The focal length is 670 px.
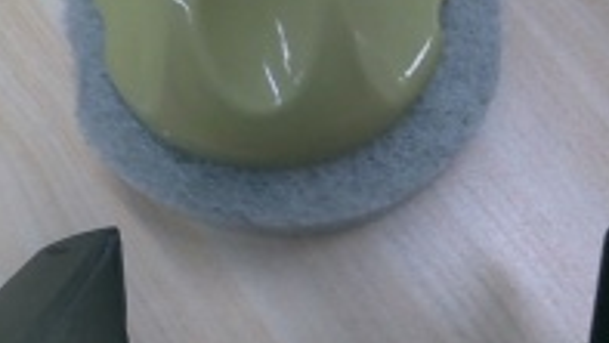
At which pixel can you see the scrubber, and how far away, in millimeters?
[285, 29], 99 millimeters

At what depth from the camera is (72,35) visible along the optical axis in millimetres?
125

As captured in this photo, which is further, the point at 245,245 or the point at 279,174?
the point at 245,245

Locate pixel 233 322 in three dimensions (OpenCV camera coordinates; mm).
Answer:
(-15, 31, 135)

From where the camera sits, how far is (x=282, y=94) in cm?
10.1

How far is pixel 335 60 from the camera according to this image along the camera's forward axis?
0.101 metres

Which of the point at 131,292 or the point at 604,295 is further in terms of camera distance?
the point at 131,292

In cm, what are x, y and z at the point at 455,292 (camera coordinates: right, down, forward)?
(3.0, 2.4, 13.4)

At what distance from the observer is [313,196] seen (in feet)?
0.383

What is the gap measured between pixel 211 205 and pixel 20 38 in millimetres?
67

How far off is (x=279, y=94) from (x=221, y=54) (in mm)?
10

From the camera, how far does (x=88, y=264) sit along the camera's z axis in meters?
0.086

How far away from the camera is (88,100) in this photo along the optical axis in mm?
122

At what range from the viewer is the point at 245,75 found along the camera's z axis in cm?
10.0

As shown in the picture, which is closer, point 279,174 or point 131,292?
point 279,174

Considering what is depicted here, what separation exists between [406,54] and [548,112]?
4.4 cm

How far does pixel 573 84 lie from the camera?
5.52 inches
